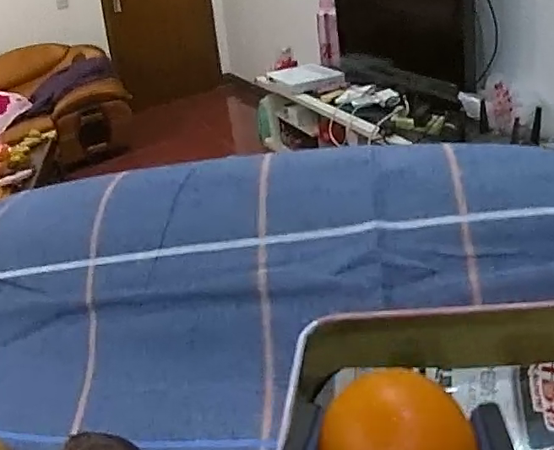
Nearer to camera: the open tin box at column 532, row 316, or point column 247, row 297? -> Looks like the open tin box at column 532, row 316.
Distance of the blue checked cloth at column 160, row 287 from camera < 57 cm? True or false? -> True
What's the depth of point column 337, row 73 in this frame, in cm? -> 201.7 cm from the camera.
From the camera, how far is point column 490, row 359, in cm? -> It's 17.6 cm away.
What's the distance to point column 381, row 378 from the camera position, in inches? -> About 4.1 in.
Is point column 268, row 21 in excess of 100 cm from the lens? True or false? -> True
